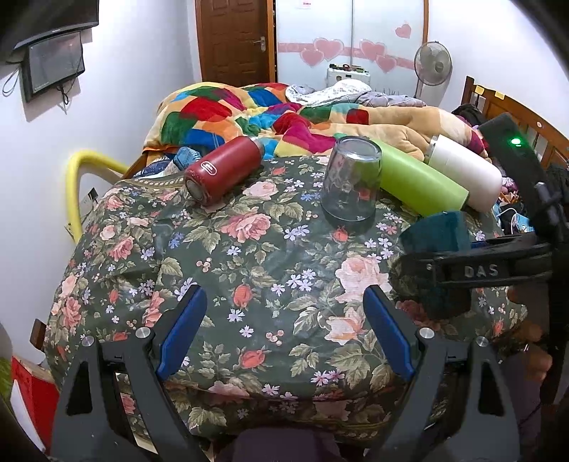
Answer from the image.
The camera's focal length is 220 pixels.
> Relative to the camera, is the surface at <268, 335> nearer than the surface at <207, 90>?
yes
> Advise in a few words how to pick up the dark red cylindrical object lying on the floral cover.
Grip across its sides so it can't roll.
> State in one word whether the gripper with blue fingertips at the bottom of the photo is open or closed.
Open
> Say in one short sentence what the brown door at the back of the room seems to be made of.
The door seems to be made of wood.
